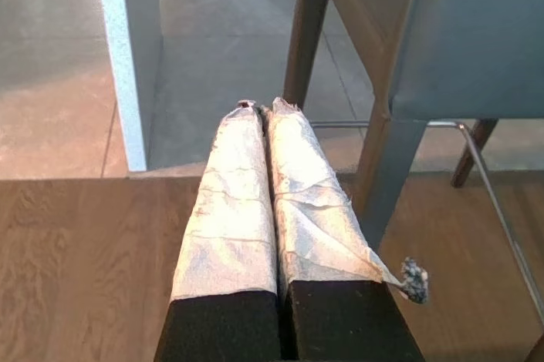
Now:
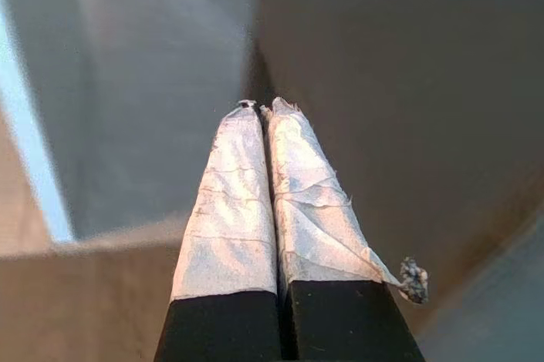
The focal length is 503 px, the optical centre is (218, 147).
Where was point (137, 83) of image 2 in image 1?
[203, 59]
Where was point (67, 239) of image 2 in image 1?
[142, 169]
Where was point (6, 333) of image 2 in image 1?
[89, 232]
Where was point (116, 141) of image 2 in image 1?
[184, 100]
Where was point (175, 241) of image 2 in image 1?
hidden
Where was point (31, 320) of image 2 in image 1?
[109, 224]
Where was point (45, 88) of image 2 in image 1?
[135, 25]
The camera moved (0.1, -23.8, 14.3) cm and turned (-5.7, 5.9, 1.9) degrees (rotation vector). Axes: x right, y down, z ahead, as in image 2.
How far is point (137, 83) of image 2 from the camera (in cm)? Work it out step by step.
Same point in image 1: (203, 59)
Lens distortion: small
With the camera's turn undone = (203, 59) rotated by (5.7, -5.9, -1.9) degrees = (146, 7)
Shift in y = 7 - 83 = -76 px
Pixels from centre = 7 - 147 = -140 px
Depth = (focal length × move down - pixels from centre × move ahead) / shift = (503 × (-23.8) - (-140) × 14.3) / (-76) = (-11971.4 - (-2002)) / (-76) = -9969.4 / (-76) = 131.2 cm
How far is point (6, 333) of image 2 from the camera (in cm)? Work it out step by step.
Same point in image 1: (89, 232)
Lens distortion: small
With the camera's turn undone = (89, 232) rotated by (5.7, -5.9, -1.9) degrees = (36, 188)
Shift in y = 188 - 333 = -145 px
Pixels from centre = 188 - 147 = 41 px
Depth = (focal length × move down - pixels from centre × move ahead) / shift = (503 × (-23.8) - 41 × 14.3) / (-145) = (-11971.4 - 586.3) / (-145) = -12557.7 / (-145) = 86.6 cm
